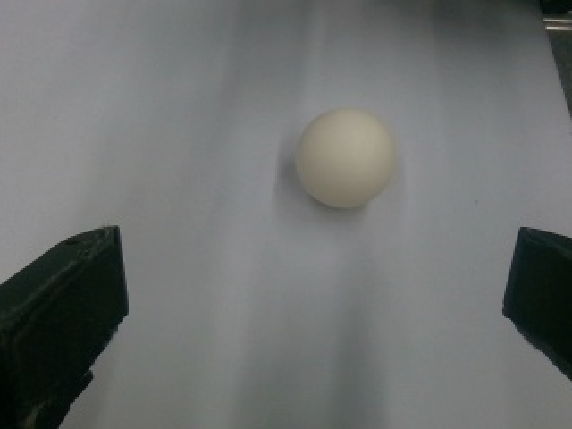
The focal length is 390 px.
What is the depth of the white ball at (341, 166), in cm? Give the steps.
True size ~ 3.8 cm
Opposite edges: (323, 203), (368, 113)
Size in pixels = sqrt((368 - 323)**2 + (203 - 113)**2) = 101 px
Depth = focal length * true size / size in pixels = 390 * 3.8 / 101 = 14.7 cm
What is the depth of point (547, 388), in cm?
14.0
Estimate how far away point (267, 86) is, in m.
0.20
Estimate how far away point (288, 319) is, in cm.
15.3
